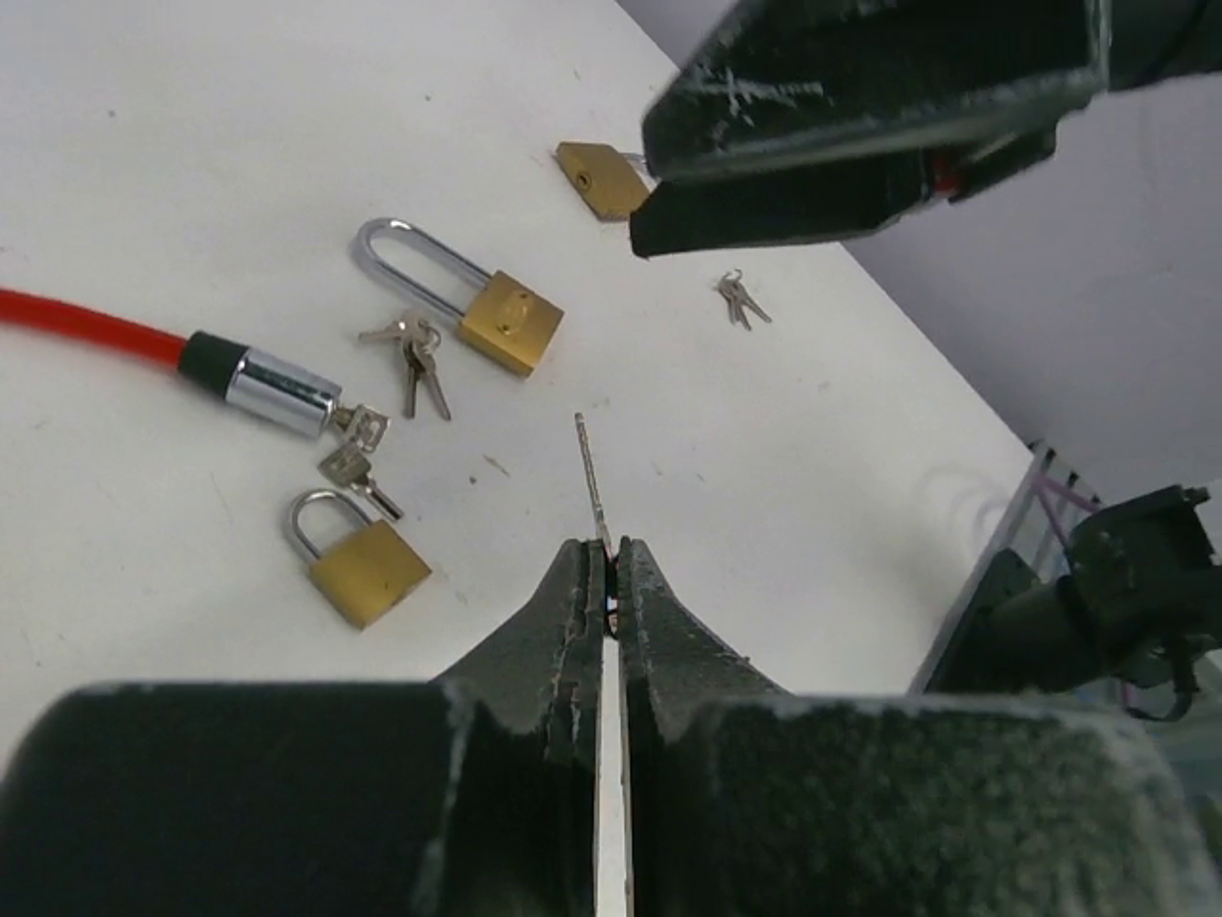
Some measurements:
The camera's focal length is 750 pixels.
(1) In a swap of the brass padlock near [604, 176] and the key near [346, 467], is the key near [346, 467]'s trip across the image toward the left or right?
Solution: right
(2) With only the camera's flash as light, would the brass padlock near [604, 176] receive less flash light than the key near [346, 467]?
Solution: yes
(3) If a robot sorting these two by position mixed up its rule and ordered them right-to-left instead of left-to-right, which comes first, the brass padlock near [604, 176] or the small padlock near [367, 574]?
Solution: the brass padlock
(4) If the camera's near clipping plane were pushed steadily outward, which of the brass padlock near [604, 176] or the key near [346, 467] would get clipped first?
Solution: the key
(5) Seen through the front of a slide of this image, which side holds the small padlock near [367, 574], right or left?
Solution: left
